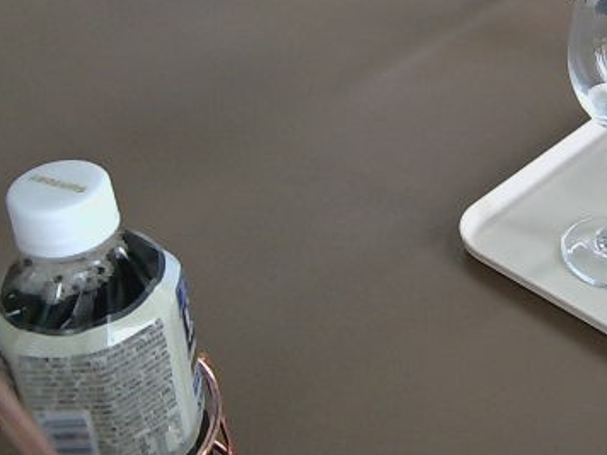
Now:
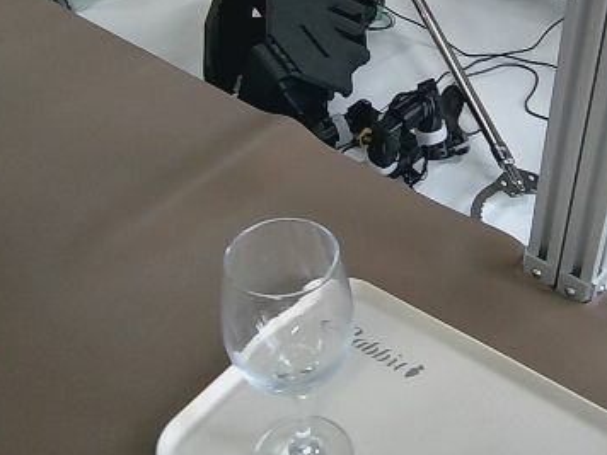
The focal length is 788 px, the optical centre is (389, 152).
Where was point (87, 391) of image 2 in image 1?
[375, 186]
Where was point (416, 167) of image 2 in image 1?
out of view
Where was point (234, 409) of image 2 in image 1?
[531, 207]
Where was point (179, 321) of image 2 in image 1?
[460, 136]
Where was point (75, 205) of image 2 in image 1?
[340, 48]
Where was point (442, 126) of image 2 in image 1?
out of view
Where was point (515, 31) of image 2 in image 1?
out of view
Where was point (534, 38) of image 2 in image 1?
out of view
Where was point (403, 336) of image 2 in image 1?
out of view
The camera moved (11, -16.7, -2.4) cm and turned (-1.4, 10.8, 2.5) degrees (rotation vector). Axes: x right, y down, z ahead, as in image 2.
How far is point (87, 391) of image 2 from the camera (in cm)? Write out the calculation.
In image 1: (375, 186)
Lens distortion: small
Without the rotation = (375, 186) rotated by (1.4, -10.8, -2.5) degrees = (225, 171)
Parallax in y = 171 - 391 = -220 px
Pixels from centre = 171 - 152 = 19 px
Depth = (focal length * move down - pixels from centre * move ahead) / parallax = (788 * (-16.7) - 19 * (-2.4)) / (-220) = (-13159.6 - (-45.6)) / (-220) = -13114 / (-220) = 59.6 cm
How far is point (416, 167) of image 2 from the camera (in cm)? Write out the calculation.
In image 1: out of view, so can't triangulate
Depth: about 97.3 cm
